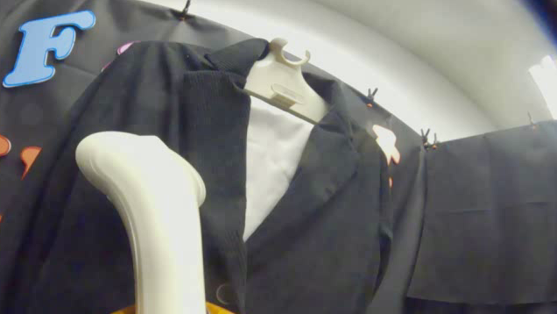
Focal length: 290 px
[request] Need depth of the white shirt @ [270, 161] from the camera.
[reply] The camera is 29.6 centimeters from the white shirt @ [270, 161].
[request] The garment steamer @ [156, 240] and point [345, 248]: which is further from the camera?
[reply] I think point [345, 248].
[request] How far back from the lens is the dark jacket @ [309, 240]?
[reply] That's 27.5 centimeters.
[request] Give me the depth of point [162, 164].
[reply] Approximately 12.7 centimeters.
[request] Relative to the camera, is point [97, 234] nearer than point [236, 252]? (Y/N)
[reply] Y
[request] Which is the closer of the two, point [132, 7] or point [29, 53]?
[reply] Going with point [29, 53].
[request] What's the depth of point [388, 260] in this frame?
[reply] 35.4 centimeters, roughly.
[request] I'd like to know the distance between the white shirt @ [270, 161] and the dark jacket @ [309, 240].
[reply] Estimated: 9.9 centimeters.
